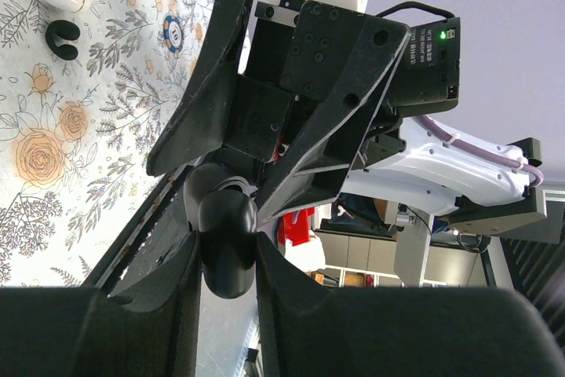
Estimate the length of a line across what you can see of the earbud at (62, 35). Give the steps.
True size ≈ 2.6 cm
Edge pixels: (60, 58), (64, 19)
Apparent size = √((64 - 60)² + (58 - 19)²) = 39 px
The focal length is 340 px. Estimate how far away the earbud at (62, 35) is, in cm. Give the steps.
Depth = focal length × true size / apparent size = 340 × 2.6 / 39 = 22.7 cm
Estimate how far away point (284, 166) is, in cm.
16.2
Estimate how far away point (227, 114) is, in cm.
22.7
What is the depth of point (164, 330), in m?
0.062
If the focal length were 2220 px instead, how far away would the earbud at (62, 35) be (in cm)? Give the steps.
Depth = focal length × true size / apparent size = 2220 × 2.6 / 39 = 148.0 cm
